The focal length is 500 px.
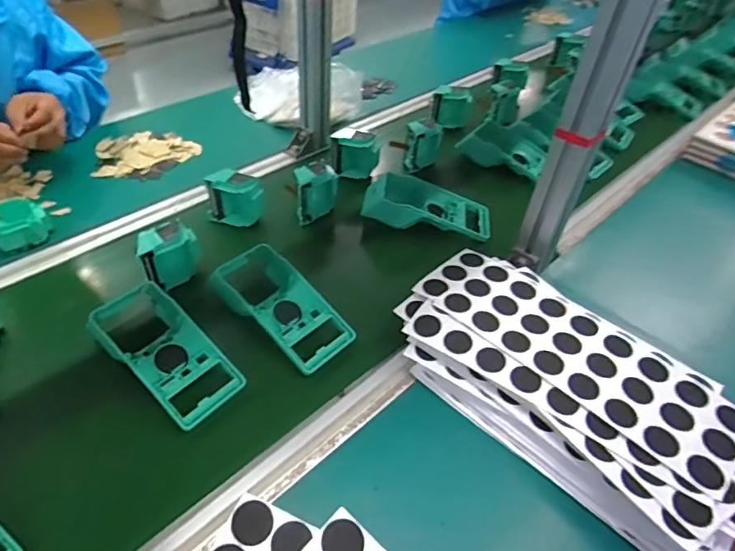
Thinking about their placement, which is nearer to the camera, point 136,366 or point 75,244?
point 136,366

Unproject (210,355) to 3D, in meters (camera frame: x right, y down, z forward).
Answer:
(-0.174, 0.088, 0.548)

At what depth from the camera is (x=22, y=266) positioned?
0.652 meters

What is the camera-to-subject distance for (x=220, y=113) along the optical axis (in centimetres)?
99.1

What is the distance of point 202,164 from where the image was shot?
0.884 metres

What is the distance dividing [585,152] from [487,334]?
0.232 metres

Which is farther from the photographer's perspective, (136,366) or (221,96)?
(221,96)

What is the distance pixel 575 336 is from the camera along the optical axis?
549mm

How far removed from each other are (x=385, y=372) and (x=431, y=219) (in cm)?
27.8

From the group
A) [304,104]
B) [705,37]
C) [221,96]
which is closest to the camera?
[304,104]

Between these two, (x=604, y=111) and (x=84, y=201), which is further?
(x=84, y=201)

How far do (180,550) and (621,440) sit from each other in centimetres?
39.8

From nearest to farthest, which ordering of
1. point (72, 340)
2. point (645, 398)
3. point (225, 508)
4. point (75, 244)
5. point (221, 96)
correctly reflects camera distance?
point (225, 508) → point (645, 398) → point (72, 340) → point (75, 244) → point (221, 96)

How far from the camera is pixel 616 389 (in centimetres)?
50.3

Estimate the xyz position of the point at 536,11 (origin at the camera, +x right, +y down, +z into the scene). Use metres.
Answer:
(0.542, -0.853, 1.661)

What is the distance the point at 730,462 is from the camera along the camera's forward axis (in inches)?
18.05

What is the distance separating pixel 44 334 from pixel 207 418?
248 mm

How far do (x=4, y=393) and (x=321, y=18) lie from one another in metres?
0.661

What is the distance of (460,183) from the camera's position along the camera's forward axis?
917mm

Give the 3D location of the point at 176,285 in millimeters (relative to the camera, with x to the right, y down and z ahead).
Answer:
(-250, 13, 648)

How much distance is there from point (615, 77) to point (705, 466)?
0.370 meters

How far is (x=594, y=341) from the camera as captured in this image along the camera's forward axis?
0.543m

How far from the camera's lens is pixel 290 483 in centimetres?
46.8
